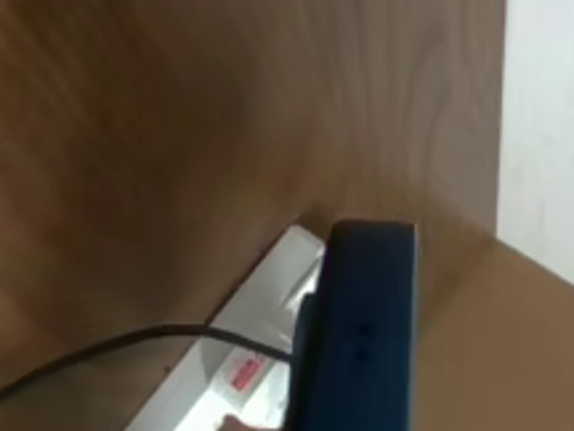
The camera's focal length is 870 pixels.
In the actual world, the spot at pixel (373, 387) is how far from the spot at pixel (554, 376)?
80.4 centimetres.

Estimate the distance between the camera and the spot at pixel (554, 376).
83.6 centimetres.

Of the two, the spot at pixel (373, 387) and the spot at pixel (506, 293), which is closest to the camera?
The spot at pixel (373, 387).

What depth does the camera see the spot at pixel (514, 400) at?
83.5 centimetres.

